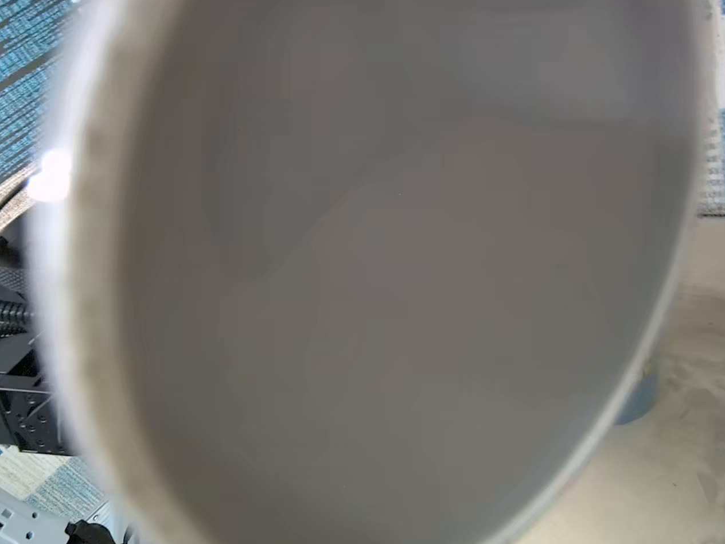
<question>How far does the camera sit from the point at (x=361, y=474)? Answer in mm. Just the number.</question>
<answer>91</answer>
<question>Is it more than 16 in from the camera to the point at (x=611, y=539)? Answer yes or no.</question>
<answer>No</answer>
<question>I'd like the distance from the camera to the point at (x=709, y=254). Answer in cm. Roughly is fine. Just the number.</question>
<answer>45</answer>
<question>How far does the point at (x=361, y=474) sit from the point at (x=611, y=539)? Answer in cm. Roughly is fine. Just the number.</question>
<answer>31</answer>
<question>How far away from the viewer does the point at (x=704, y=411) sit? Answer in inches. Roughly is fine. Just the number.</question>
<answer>14</answer>
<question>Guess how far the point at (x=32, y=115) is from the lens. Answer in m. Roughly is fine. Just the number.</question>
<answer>0.53</answer>
